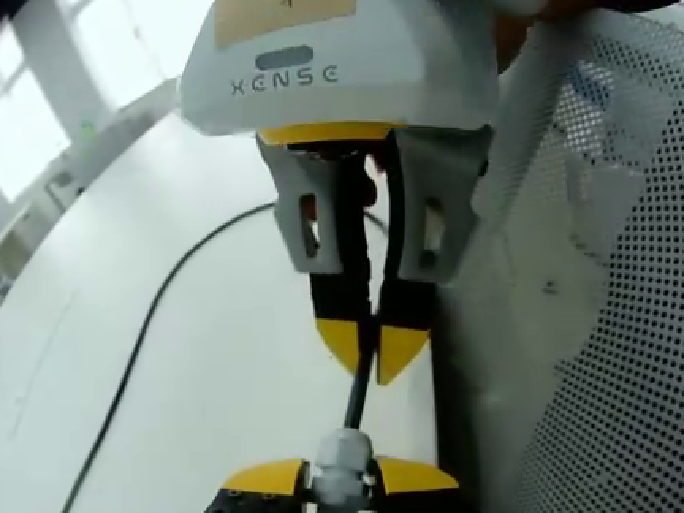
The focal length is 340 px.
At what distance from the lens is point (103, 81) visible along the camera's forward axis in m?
2.043

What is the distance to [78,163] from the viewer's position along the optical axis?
43.34 inches

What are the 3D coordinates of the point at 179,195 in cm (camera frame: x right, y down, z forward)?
(-30.8, -12.6, 58.6)

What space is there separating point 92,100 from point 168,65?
0.778m

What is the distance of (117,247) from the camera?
0.519 meters

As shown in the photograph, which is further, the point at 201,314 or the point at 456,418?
the point at 201,314

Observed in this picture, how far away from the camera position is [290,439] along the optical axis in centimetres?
20.6

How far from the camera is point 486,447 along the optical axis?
0.170 metres

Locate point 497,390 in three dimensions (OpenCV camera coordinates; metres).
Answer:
(0.102, 0.083, 0.187)

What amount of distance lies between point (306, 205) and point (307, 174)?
1.3cm

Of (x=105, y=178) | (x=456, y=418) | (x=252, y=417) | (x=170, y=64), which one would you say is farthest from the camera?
(x=170, y=64)

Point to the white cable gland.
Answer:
[341,461]

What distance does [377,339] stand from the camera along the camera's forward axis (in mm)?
151

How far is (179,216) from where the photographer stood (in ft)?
1.686

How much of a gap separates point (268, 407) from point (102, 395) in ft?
0.712

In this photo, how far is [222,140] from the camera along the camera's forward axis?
778 mm

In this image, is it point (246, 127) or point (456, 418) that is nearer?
point (246, 127)

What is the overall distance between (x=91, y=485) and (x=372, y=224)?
40.1cm
